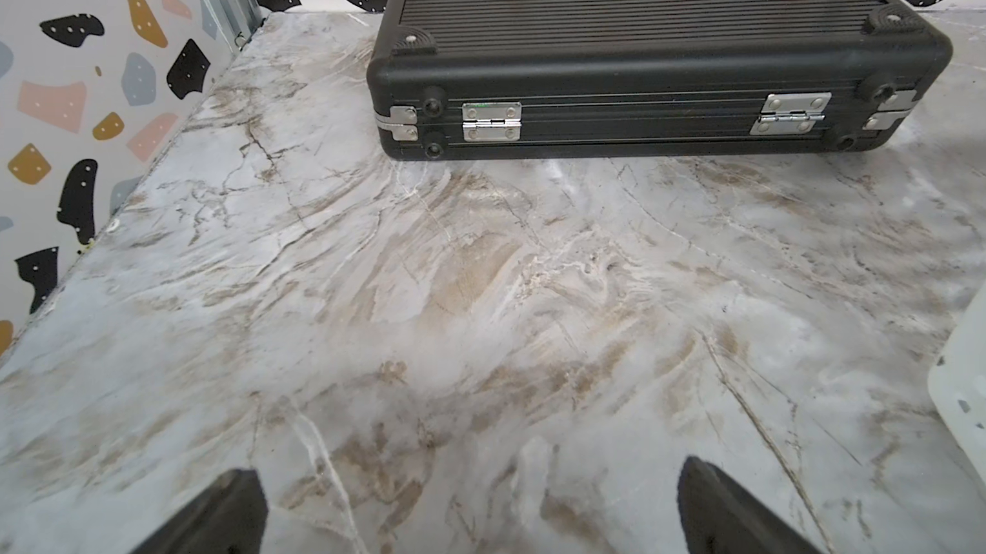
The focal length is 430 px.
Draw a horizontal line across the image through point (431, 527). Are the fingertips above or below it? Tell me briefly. The fingertips appear above point (431, 527) in the image.
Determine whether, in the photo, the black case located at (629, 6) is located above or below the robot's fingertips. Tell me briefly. The black case located at (629, 6) appears above the robot's fingertips in the photo.
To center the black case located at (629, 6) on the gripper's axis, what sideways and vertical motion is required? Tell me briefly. Move 9.1 centimeters right and 8.8 centimeters up.
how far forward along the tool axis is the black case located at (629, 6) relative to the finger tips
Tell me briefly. It's 21.9 centimeters.
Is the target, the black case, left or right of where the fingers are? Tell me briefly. From what I can see, right.
